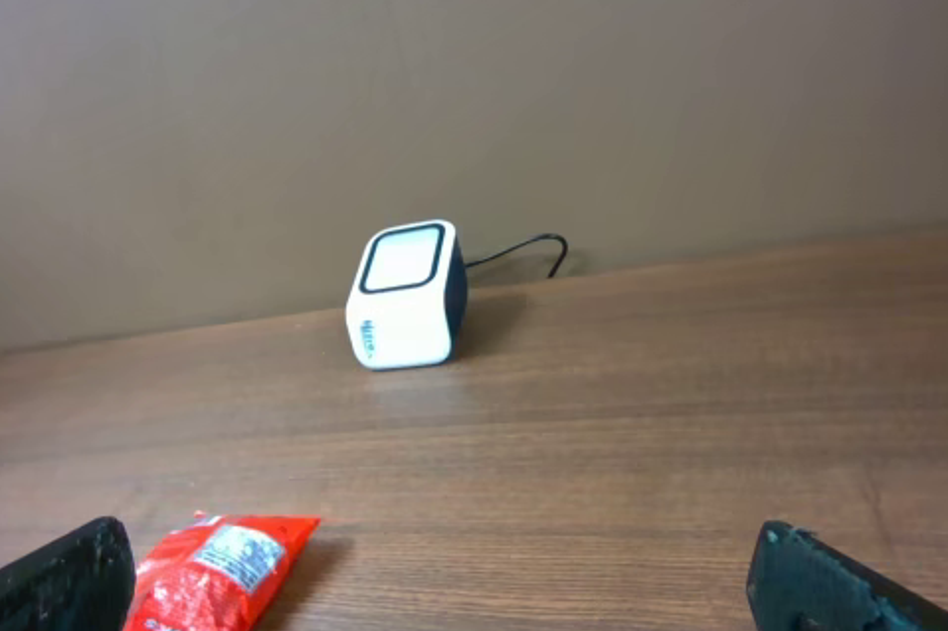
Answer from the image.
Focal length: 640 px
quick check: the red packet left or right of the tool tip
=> Left.
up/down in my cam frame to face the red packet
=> Down.
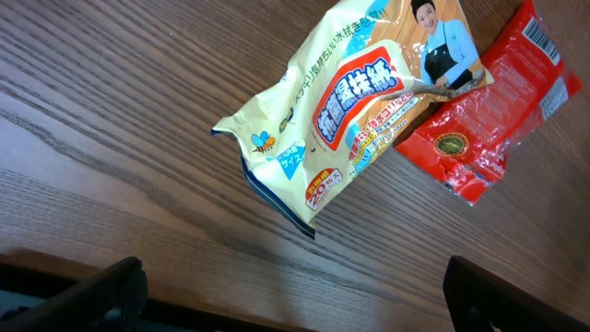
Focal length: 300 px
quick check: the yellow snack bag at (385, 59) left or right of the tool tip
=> Right.
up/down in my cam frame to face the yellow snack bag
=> Up.
